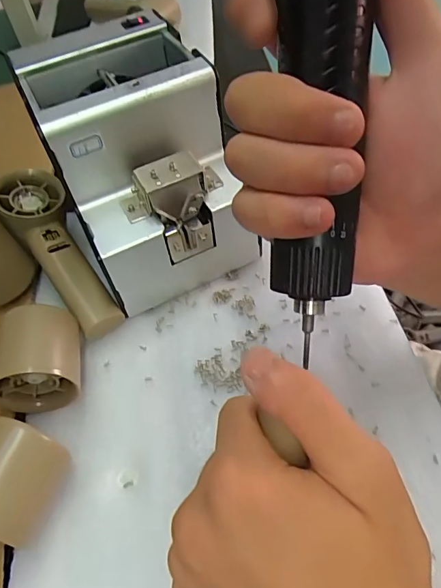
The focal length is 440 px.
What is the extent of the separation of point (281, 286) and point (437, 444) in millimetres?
184

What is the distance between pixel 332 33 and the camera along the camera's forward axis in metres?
0.156

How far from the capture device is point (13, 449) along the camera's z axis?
0.810 ft

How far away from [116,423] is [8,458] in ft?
0.249

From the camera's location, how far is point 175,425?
0.301 m

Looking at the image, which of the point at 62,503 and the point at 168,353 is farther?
the point at 168,353

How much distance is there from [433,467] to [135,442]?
189 mm

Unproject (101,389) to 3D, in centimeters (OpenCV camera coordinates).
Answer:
(-8.5, 6.8, 31.9)

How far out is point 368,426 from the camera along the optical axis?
0.958 feet

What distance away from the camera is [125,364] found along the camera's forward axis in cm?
32.9

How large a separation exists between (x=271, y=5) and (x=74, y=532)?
0.293 m

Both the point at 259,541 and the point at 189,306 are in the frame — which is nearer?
the point at 259,541

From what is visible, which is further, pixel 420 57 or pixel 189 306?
pixel 189 306

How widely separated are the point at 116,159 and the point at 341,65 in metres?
0.195

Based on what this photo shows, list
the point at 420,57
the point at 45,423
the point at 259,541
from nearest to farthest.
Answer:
the point at 259,541
the point at 420,57
the point at 45,423

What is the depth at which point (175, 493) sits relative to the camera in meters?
0.280

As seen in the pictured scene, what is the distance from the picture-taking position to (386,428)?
289 millimetres

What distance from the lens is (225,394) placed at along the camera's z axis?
0.310 m

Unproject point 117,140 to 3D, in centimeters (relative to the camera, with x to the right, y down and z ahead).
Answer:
(-7.1, -10.6, 30.4)

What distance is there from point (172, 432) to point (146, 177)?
17.4 cm

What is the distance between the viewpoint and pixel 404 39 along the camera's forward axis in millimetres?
165

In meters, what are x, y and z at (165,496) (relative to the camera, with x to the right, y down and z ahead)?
(-0.035, 0.127, 0.280)

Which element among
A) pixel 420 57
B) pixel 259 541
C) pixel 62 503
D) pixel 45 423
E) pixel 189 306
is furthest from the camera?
pixel 189 306
